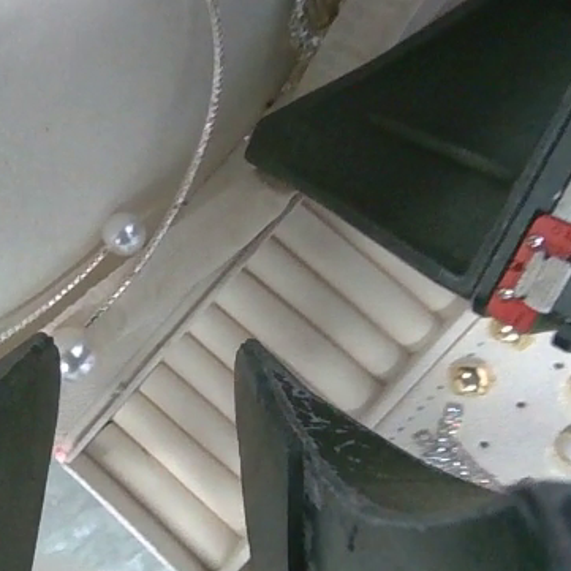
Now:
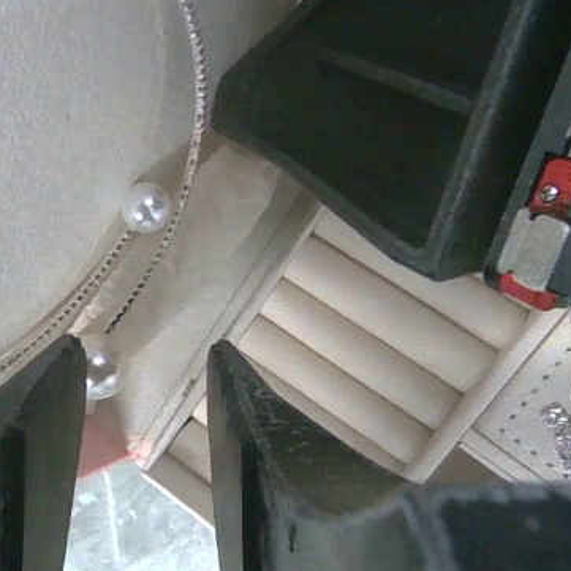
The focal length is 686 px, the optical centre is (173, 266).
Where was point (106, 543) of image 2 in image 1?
out of view
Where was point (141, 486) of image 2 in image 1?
hidden
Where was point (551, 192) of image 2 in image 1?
moved
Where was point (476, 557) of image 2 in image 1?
on the gripper
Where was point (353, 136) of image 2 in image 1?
moved
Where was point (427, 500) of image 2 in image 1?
on the gripper
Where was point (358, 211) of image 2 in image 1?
on the gripper
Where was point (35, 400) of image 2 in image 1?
on the gripper
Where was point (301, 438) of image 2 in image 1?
on the gripper
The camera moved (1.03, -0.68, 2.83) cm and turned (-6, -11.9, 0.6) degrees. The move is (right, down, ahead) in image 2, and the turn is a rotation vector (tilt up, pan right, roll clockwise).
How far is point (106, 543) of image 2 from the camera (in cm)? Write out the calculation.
In image 1: out of view, so can't triangulate
Depth ~ 31.0 cm
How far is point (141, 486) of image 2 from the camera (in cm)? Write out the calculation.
In image 1: hidden, so can't triangulate
Depth ~ 29.8 cm
